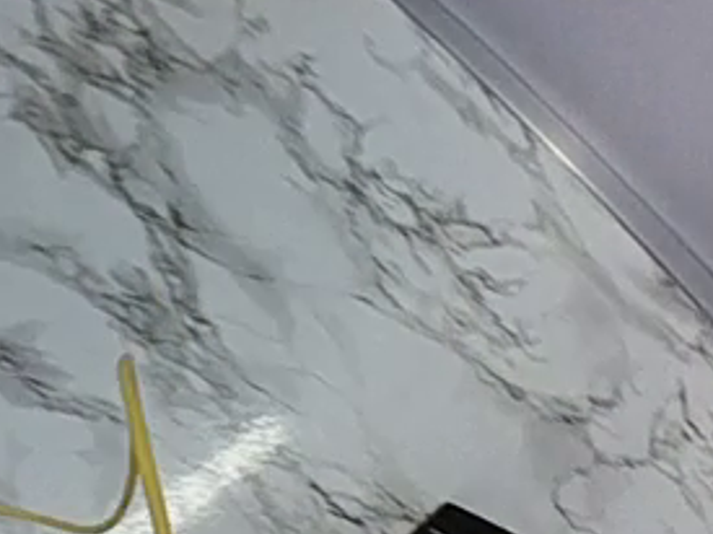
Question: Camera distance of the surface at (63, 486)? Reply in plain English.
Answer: The surface at (63, 486) appears at a camera distance of 36.8 centimetres.

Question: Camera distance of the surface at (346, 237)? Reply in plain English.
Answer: The surface at (346, 237) appears at a camera distance of 44.9 centimetres.

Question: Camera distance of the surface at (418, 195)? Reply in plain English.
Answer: The surface at (418, 195) appears at a camera distance of 46.8 centimetres.

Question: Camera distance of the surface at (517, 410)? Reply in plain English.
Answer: The surface at (517, 410) appears at a camera distance of 43.3 centimetres.

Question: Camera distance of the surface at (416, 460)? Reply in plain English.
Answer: The surface at (416, 460) appears at a camera distance of 41.1 centimetres.

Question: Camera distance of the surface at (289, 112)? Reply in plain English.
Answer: The surface at (289, 112) appears at a camera distance of 47.0 centimetres.

